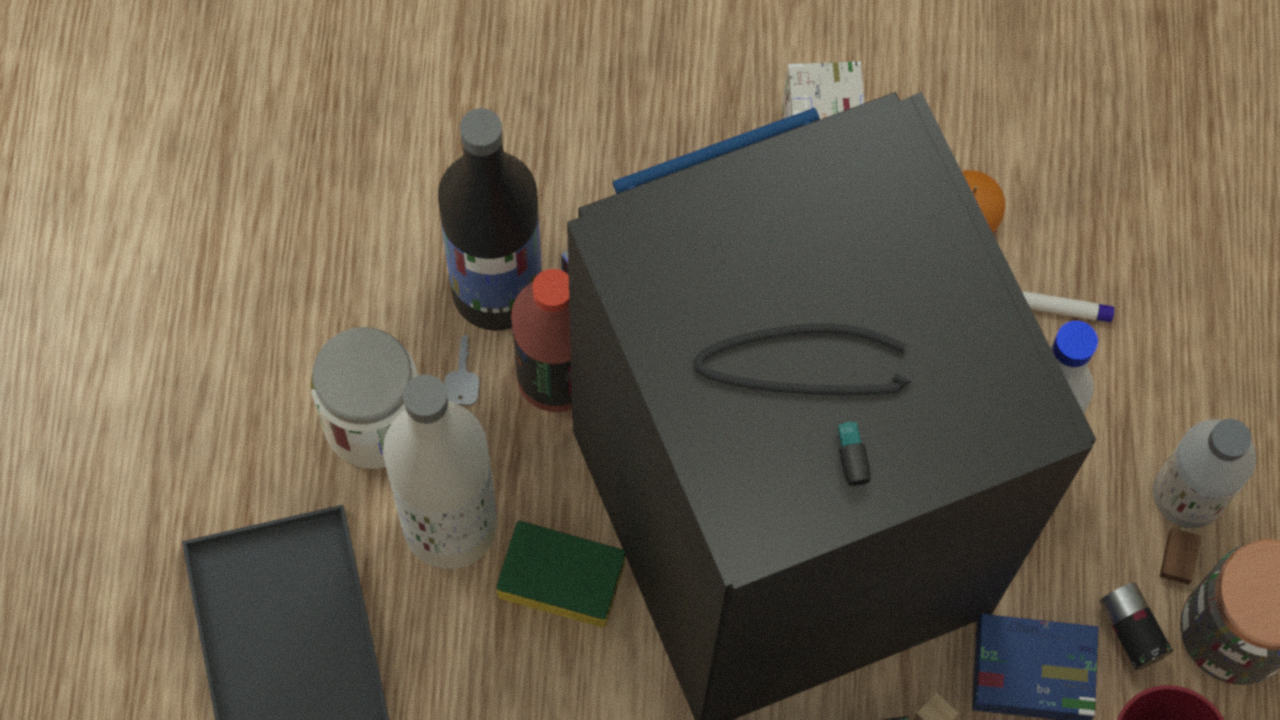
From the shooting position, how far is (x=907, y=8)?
209.4cm

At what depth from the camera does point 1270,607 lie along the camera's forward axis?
178.4 cm

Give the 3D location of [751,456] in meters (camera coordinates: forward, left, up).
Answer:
(1.505, -0.070, -0.061)

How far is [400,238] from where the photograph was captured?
200.7 cm

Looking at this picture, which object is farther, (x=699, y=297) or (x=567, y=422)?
(x=567, y=422)

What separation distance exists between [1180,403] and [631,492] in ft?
1.670

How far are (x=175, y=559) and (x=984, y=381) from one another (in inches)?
28.18

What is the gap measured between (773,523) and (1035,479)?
17.6cm

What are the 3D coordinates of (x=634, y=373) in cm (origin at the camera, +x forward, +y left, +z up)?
(152.3, 0.4, -0.9)

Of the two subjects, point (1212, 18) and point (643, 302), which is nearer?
point (643, 302)

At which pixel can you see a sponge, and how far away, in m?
(561,574), 1.873 m

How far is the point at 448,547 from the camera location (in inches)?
72.79

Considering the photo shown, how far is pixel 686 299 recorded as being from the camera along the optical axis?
154.2 centimetres

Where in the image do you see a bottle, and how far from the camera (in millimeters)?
(544,341), 1824 millimeters

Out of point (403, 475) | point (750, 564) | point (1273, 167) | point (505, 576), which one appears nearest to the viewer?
point (750, 564)

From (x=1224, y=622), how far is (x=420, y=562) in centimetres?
62.5

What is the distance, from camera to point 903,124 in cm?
159.0

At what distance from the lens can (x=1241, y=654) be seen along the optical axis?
5.919 feet

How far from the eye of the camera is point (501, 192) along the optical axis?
5.825ft
